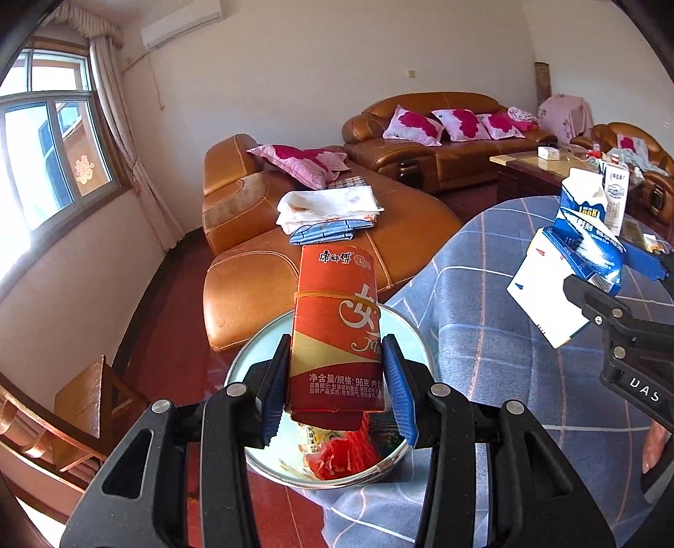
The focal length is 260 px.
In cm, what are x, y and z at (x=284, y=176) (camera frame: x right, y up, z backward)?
(-29.3, 54.9, -133.5)

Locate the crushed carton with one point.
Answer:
(577, 249)

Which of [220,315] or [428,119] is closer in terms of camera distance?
[220,315]

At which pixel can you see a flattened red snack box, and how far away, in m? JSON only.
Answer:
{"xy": [337, 333], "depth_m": 0.114}

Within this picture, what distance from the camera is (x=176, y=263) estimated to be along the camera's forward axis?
2159mm

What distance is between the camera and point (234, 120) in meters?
2.016

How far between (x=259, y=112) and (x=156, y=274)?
5.803 ft

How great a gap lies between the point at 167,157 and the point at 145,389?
2.104 m

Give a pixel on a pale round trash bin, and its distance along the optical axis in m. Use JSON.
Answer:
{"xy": [415, 337], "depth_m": 0.256}

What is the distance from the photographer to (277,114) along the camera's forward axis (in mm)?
2107

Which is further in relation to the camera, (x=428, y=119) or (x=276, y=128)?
(x=276, y=128)

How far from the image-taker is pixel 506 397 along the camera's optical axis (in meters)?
0.161

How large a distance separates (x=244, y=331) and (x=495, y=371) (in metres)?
0.735

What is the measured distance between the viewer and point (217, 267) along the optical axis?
37.69 inches

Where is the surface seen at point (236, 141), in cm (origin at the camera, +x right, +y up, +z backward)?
(-61.5, 83.1, -135.0)

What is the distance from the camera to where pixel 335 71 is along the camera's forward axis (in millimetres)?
1992

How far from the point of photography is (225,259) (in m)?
0.989

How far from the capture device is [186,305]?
5.187 feet

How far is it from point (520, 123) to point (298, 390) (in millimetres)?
3220

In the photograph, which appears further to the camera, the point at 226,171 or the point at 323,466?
the point at 226,171
